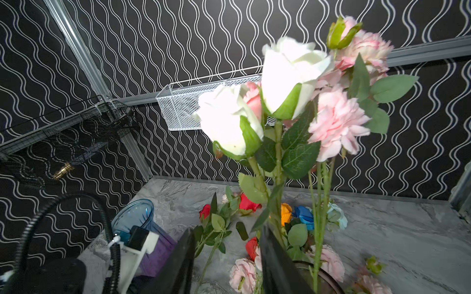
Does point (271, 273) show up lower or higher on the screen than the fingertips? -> lower
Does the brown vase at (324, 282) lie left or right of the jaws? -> right
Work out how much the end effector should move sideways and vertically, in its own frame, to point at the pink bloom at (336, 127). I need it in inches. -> 3.8 inches to the right, 1.4 inches up
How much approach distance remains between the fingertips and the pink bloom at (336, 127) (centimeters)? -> 7.0 centimeters
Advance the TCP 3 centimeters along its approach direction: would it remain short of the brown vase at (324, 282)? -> yes
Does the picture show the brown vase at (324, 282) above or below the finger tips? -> below
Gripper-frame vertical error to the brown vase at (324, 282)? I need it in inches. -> 6.6 inches down
